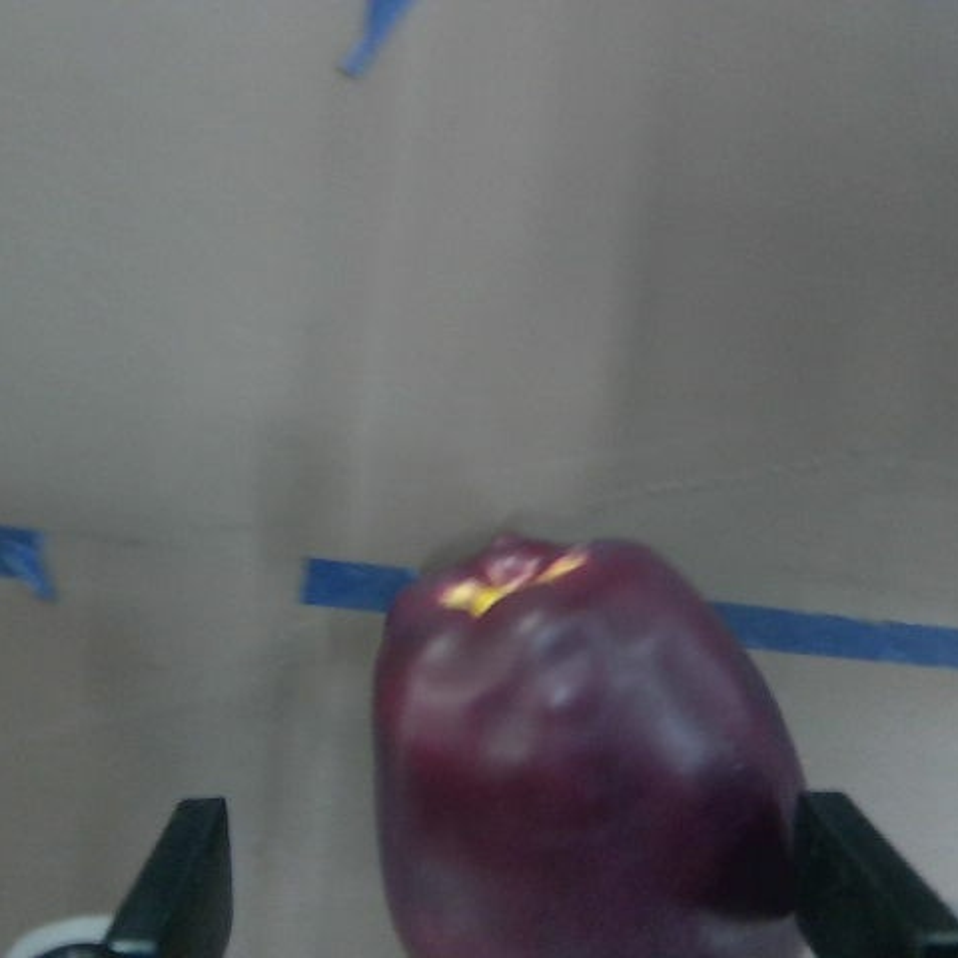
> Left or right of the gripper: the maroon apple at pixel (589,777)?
right
